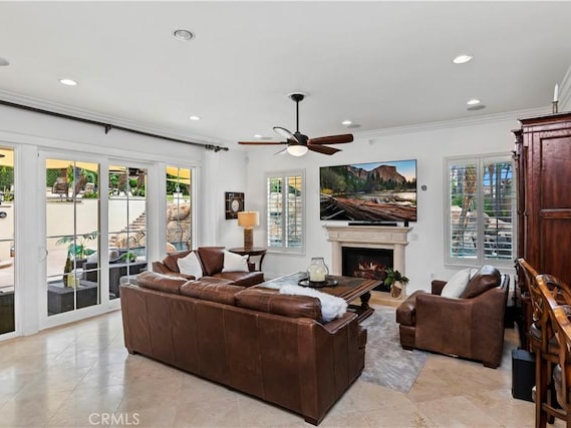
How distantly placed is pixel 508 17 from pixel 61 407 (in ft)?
14.5

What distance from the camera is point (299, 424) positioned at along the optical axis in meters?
2.42

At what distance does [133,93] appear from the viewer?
4.11 metres

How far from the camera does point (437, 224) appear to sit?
550 centimetres

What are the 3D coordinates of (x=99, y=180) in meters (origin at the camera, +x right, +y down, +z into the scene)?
(-2.71, -0.48, 5.12)

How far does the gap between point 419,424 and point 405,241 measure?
3638 mm

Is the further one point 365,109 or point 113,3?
point 365,109

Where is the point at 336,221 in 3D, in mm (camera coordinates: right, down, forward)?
(976, 133, 6476)

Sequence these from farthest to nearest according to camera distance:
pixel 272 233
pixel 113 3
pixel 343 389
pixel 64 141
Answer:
1. pixel 272 233
2. pixel 64 141
3. pixel 343 389
4. pixel 113 3

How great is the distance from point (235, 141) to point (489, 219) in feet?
15.4

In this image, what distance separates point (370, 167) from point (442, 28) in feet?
11.7

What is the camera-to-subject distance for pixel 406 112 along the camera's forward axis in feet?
15.9

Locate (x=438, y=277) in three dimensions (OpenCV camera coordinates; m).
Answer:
(2.49, 1.03, 5.50)

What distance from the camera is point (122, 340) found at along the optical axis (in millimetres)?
4074

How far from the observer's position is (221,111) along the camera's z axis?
486cm

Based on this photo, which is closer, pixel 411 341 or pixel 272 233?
pixel 411 341

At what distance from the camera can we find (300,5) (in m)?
2.30

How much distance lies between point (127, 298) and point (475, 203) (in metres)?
4.92

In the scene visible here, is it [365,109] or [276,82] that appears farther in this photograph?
[365,109]

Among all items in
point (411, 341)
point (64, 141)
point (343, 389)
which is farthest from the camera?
point (64, 141)

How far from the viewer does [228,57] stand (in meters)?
3.11

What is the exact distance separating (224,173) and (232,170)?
25 centimetres

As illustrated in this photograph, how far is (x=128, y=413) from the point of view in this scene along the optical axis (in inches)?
102
